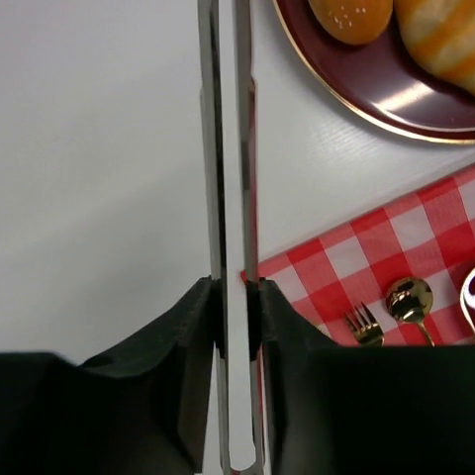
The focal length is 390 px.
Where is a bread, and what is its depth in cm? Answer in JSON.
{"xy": [354, 22], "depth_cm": 26.4}
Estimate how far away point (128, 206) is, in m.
0.336
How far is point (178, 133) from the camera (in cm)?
32.1
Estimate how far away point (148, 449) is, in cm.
6.7
